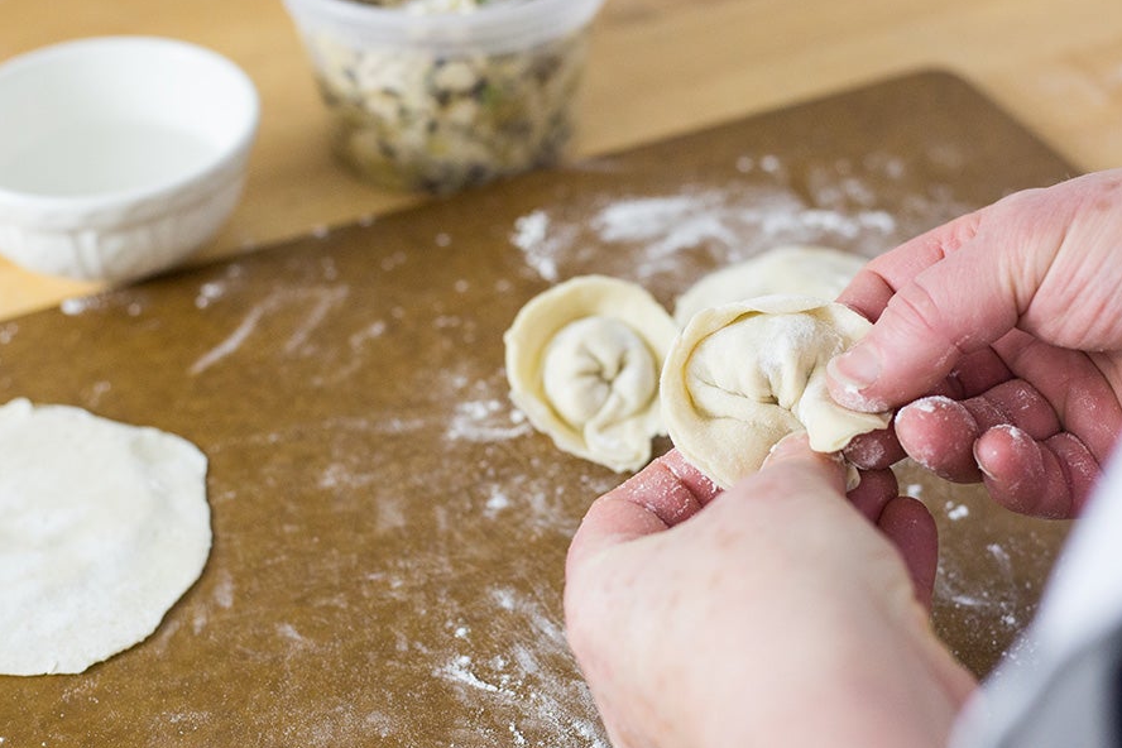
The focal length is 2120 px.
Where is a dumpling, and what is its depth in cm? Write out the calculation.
Position in the image: (758, 383)
Edge pixels: (667, 428), (868, 326)
Span in the image = sqrt((868 - 667)^2 + (428 - 326)^2) = 225 px
Real span ≈ 5.7 cm
Depth = focal length * real span / span in the image = 2120 * 5.7 / 225 = 53.7 cm
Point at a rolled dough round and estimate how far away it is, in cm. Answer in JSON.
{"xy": [30, 536], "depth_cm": 57.0}
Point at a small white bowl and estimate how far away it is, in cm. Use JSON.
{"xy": [99, 154], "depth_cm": 66.2}
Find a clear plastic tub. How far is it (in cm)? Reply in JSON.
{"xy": [445, 57], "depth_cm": 63.9}
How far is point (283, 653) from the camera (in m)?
0.545
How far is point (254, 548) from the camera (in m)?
0.569
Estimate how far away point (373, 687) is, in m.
0.537
